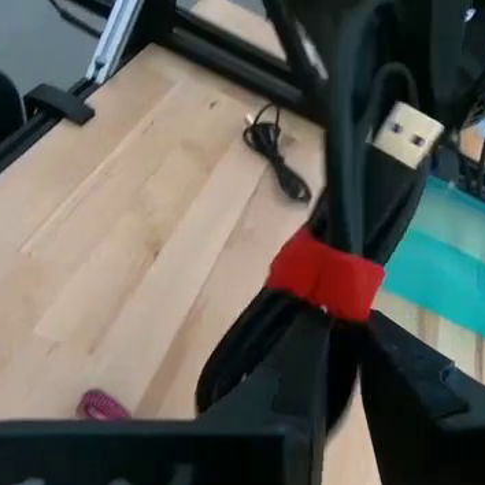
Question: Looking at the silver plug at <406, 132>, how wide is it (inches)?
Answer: Something like 0.5 inches.

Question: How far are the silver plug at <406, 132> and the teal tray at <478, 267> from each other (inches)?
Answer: Just about 18.4 inches.

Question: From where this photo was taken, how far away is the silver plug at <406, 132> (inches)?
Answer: It's roughly 4.0 inches from the lens.

